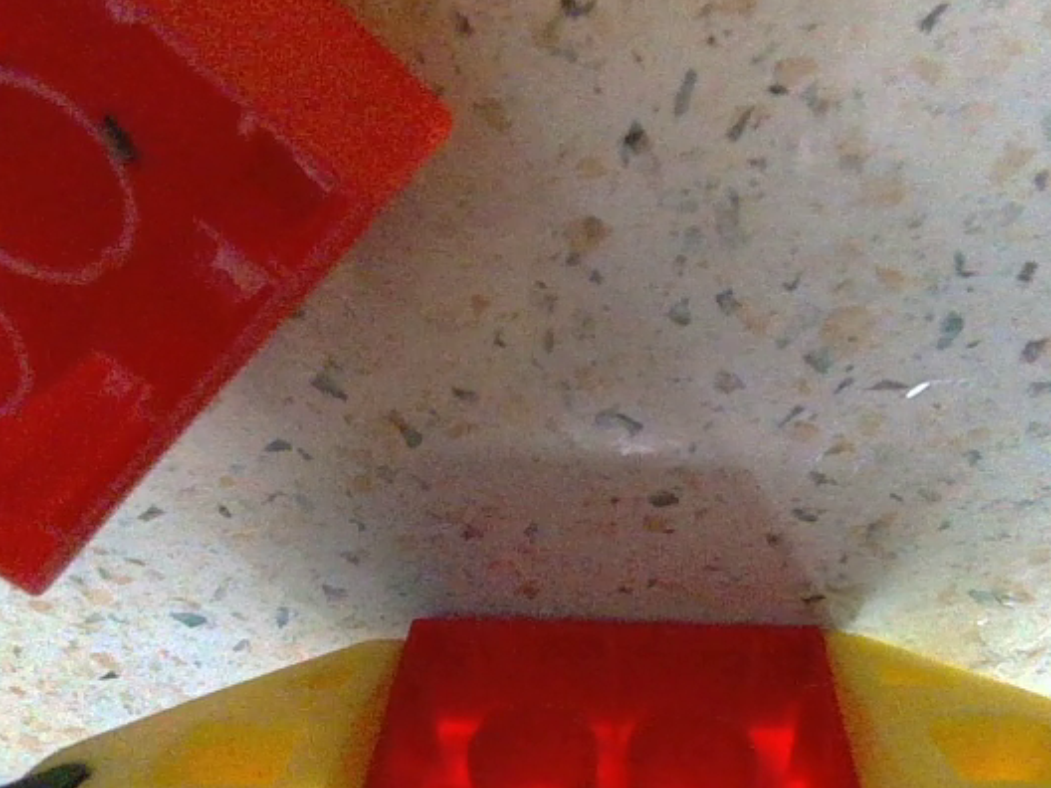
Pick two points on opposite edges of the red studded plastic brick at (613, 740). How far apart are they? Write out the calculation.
Real size ≈ 4.5 cm
Endpoints: (379, 740), (846, 740)
Apparent size = 846 - 379 = 467 px
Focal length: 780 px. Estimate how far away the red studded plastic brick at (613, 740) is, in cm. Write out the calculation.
Depth = focal length × real size / apparent size = 780 × 4.5 / 467 = 7.5 cm
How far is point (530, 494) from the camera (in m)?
0.083
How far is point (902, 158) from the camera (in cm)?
6.2
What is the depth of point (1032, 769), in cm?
6.9
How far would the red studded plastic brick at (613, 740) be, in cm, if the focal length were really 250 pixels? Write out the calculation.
Depth = focal length × real size / apparent size = 250 × 4.5 / 467 = 2.4 cm
